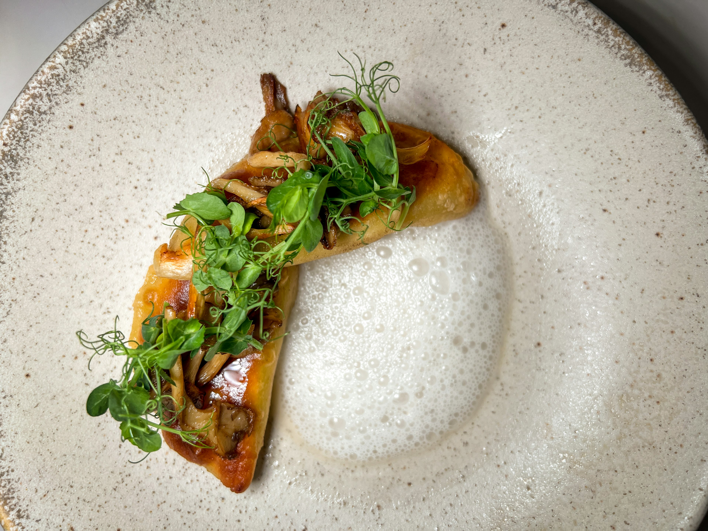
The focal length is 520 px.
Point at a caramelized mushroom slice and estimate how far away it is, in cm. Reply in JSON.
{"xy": [274, 119], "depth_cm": 19.8}
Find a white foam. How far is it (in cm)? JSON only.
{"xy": [396, 339], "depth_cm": 21.6}
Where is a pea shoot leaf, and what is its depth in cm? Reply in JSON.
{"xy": [204, 206], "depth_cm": 17.1}
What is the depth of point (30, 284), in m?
0.20
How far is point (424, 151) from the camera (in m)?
0.19
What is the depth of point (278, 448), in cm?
21.4
